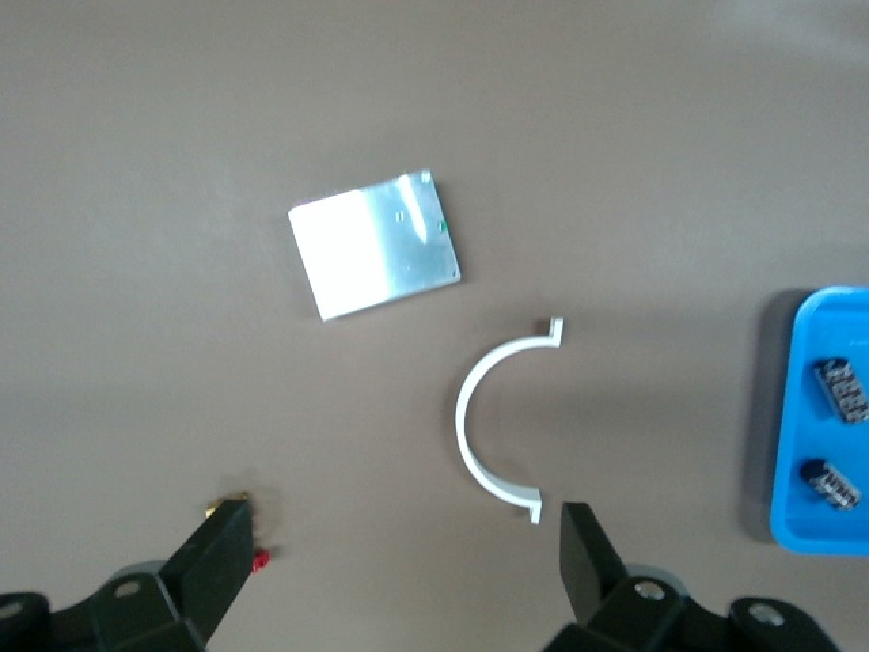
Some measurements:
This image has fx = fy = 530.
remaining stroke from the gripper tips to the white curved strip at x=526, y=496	34.0 centimeters.
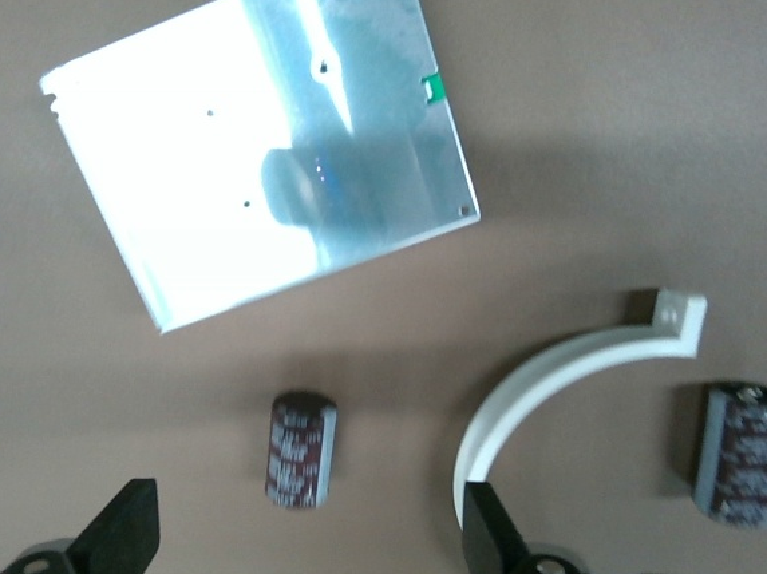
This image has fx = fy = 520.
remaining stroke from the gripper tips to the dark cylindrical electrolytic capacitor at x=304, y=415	6.3 centimeters.
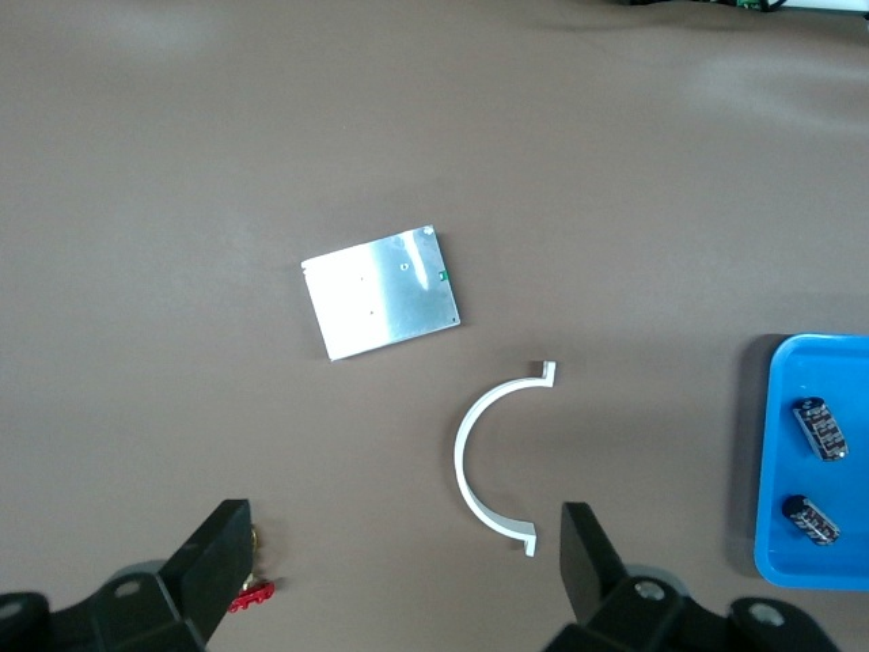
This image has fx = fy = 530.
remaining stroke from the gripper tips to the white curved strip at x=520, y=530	35.8 centimeters.
